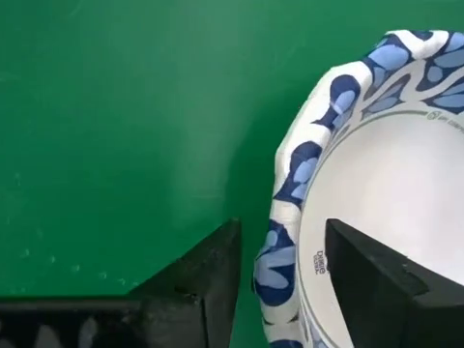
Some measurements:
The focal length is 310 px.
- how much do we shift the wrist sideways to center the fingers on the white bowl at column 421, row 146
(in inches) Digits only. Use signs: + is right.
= +3.1
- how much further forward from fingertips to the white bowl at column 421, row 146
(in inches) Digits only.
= 2.6
